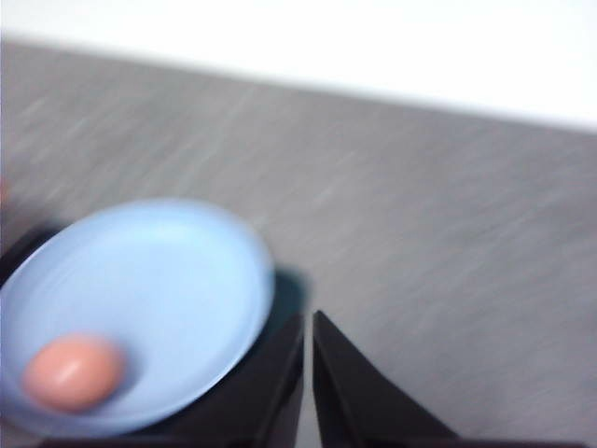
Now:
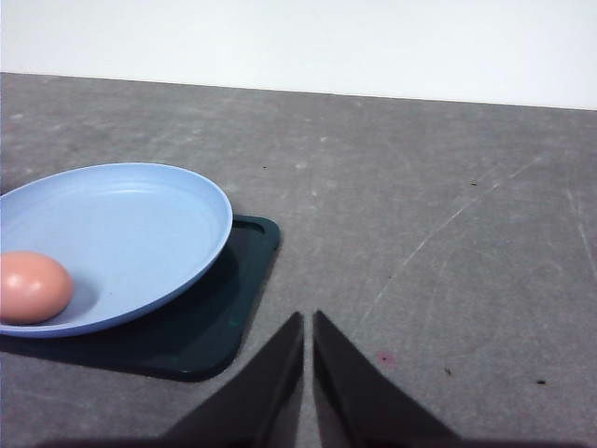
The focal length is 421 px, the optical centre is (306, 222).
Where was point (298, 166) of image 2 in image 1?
[324, 194]
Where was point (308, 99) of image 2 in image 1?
[328, 98]
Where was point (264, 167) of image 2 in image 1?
[290, 194]
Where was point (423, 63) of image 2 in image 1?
[449, 70]
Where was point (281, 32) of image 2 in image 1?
[305, 25]
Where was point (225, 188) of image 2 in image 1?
[255, 222]
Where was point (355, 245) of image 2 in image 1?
[384, 302]
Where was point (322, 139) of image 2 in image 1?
[345, 156]
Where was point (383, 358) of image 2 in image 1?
hidden
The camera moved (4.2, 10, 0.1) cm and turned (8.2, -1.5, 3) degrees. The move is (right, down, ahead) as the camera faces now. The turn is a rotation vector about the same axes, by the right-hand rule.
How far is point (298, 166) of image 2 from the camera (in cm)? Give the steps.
In image 1: (324, 194)
Lens distortion: small
Without the rotation = (324, 194) rotated by (-8.2, 1.5, -3) degrees = (335, 253)
Shift in y = 253 − 166 = 87 px
Pixels from centre = 253 − 222 = 31 px
Depth = (focal length × move down − pixels from centre × move ahead) ÷ shift = (421 × 10 − 31 × 0.1) ÷ 87 = (4210 − 3.1) ÷ 87 = 4206.9 ÷ 87 = 48.4 cm
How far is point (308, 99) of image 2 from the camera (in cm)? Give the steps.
In image 1: (328, 98)
Lens distortion: small
Without the rotation = (328, 98) rotated by (-8.2, 1.5, -3) degrees = (333, 160)
Shift in y = 160 − 99 = 61 px
Pixels from centre = 160 − 222 = -62 px
Depth = (focal length × move down − pixels from centre × move ahead) ÷ shift = (421 × 10 − (-62) × 0.1) ÷ 61 = (4210 − (-6.2)) ÷ 61 = 4216.2 ÷ 61 = 69.1 cm
